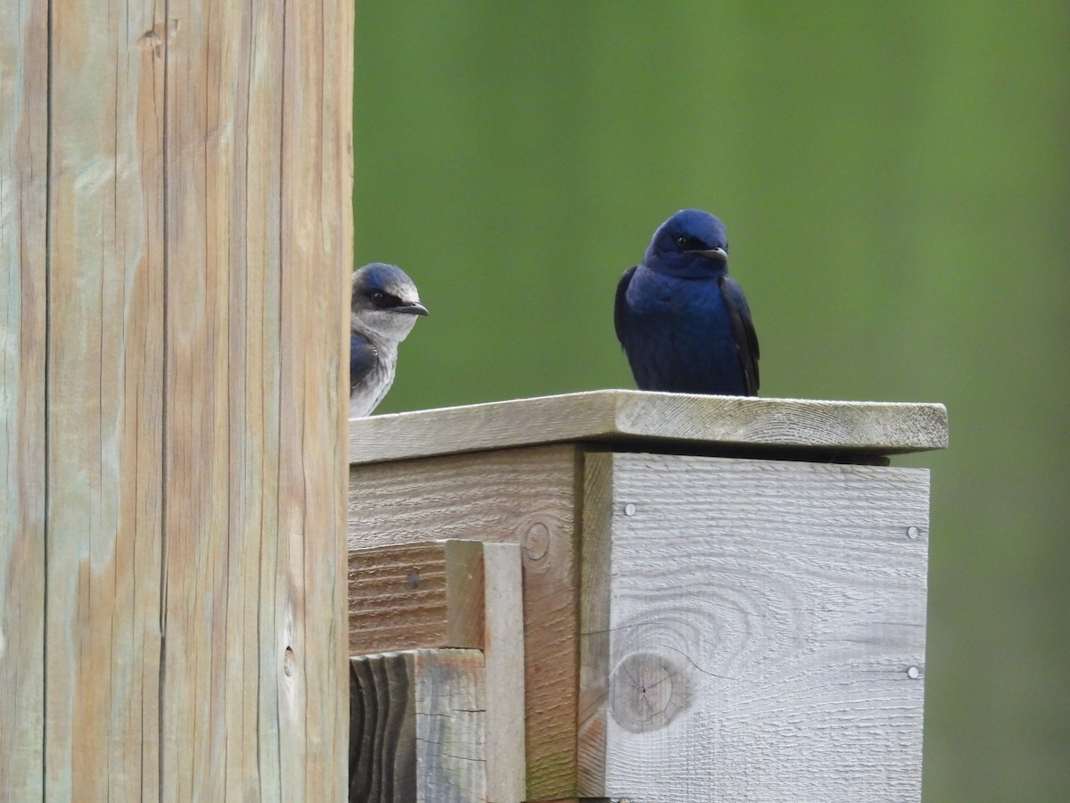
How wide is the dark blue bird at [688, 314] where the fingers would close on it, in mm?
approx. 70 mm
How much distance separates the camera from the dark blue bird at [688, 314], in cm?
approx. 128.0 cm
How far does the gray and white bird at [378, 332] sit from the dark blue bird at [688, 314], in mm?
approx. 222 mm
